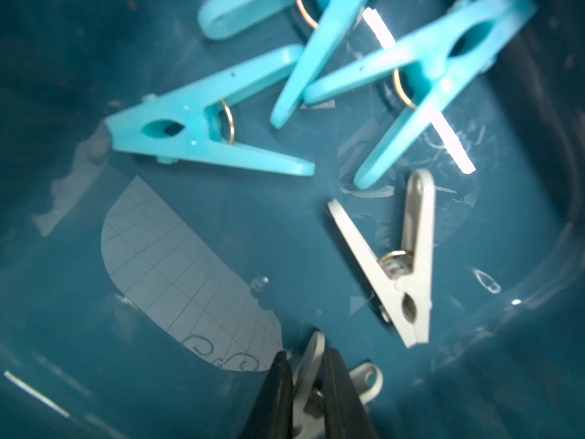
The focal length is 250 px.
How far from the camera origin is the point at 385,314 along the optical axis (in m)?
0.10

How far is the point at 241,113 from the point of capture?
0.07 metres

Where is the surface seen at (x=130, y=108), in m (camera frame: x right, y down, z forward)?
(-0.047, -0.030, 0.073)

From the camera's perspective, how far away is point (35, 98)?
0.07 m

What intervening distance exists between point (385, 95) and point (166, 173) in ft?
0.23

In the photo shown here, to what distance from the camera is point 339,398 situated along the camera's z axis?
0.07 m

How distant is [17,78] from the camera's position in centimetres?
6.6

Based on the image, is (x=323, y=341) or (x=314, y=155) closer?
(x=314, y=155)

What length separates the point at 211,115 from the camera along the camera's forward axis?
0.07m

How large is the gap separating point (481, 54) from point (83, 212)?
0.415 ft

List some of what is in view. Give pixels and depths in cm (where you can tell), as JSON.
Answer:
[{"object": "shallow teal plastic storage box", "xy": [53, 323]}, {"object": "dark teal plastic storage box", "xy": [53, 289]}, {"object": "light blue plastic clothespins", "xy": [197, 125], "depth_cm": 6.9}, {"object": "grey plastic clothespin", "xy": [309, 361], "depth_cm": 9.8}]

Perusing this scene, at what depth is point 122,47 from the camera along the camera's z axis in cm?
6.8

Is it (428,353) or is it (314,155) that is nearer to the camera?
(314,155)

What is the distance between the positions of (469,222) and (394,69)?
0.05 meters

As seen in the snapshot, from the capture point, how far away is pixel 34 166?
0.08 meters

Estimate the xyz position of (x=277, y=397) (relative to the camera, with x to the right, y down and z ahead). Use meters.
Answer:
(-0.004, 0.047, 0.069)

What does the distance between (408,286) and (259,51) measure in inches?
3.43
